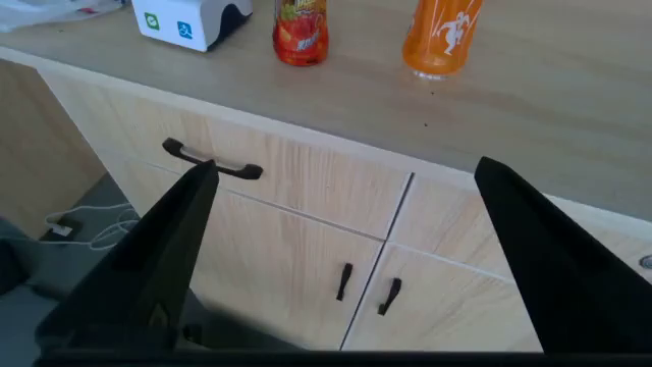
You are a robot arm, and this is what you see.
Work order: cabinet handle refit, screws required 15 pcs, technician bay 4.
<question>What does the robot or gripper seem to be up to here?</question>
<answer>Possibly approaching the cabinet or its drawers</answer>
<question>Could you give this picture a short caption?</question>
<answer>Gripper facing a light wood cabinet</answer>
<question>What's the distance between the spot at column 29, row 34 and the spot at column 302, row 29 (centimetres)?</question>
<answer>33.8 cm</answer>
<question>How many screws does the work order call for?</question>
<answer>The work order calls for 15 screws.</answer>
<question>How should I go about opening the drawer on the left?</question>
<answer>Grip its dark handle and pull gently</answer>
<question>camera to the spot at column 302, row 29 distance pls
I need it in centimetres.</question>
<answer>33.6 cm</answer>
